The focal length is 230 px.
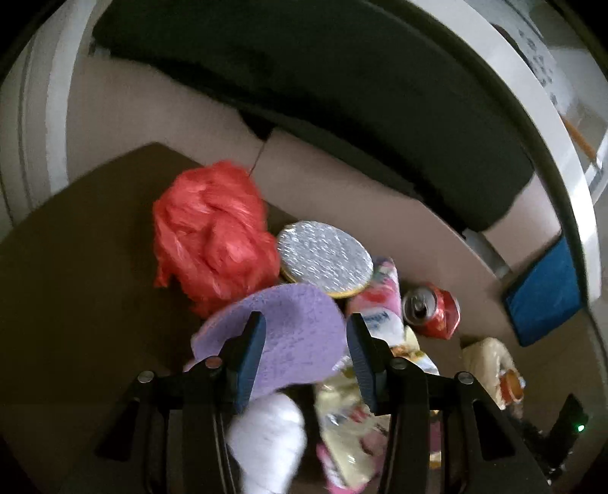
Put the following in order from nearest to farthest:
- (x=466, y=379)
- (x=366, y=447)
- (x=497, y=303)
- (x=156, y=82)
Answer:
(x=466, y=379) → (x=366, y=447) → (x=156, y=82) → (x=497, y=303)

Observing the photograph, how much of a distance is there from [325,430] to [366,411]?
0.143 ft

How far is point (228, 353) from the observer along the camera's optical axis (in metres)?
0.081

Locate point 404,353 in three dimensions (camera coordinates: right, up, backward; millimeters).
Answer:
(92, -90, -188)

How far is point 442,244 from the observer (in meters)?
0.278

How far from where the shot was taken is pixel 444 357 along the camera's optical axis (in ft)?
0.892

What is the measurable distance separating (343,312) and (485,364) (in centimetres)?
31.4

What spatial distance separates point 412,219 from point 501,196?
12.7cm

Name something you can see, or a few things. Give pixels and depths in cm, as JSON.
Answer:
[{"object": "crushed red can", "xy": [431, 310], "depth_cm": 24.9}, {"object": "red plastic bag", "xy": [213, 236], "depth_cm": 12.7}, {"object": "foil disc", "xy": [323, 258], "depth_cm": 24.0}]

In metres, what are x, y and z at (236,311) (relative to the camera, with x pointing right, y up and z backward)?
(-0.036, -0.029, -0.118)

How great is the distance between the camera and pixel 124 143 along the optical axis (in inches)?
10.29

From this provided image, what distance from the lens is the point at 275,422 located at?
4.11 inches

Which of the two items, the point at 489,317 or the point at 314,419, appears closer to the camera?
the point at 314,419

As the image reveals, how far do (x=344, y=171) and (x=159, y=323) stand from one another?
232mm

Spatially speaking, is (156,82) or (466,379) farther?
(156,82)

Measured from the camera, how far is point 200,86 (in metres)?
0.182

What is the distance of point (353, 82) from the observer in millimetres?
166

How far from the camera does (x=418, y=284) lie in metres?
0.327
